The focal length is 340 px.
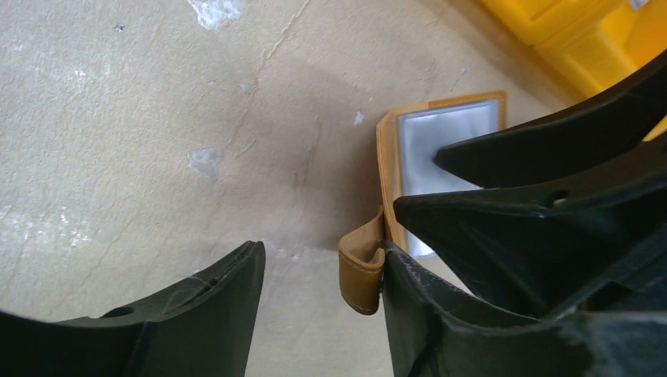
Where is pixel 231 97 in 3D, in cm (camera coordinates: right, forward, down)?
(-5.2, 16.3, -4.6)

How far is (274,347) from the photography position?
0.205 m

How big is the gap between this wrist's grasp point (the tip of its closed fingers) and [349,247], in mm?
18

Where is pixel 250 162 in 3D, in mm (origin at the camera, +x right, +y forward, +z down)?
(-45, 174, -15)

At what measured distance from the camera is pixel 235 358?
0.105 m

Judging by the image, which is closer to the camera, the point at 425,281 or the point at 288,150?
the point at 425,281

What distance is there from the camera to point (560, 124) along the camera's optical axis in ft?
0.501

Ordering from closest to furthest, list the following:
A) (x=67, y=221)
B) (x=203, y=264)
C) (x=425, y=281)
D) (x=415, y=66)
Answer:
(x=425, y=281), (x=67, y=221), (x=203, y=264), (x=415, y=66)

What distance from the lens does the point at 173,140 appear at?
158mm

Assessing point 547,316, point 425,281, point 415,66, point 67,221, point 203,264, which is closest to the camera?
point 425,281

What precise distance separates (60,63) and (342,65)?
12.4 cm

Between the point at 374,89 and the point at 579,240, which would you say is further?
the point at 374,89

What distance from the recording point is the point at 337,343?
22.3 cm

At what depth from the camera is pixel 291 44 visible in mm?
169

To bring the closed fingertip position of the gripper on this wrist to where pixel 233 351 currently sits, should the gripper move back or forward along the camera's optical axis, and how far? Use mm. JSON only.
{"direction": "back", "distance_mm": 45}

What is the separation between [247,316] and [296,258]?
7.9cm

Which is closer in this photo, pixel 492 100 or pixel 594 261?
pixel 594 261

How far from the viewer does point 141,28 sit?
14.3 centimetres

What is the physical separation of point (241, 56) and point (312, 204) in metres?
0.085

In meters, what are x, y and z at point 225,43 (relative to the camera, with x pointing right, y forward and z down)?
(-0.053, 0.157, -0.069)

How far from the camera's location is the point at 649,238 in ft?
0.292

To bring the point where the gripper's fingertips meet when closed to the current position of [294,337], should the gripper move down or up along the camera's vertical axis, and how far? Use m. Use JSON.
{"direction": "down", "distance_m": 0.065}

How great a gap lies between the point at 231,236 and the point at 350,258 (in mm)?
83

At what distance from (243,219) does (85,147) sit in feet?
0.251

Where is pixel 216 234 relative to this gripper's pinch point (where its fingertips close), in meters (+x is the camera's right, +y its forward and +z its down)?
(-0.056, 0.027, -0.003)

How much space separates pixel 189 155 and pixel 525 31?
19.1 cm

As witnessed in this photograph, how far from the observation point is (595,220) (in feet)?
0.330
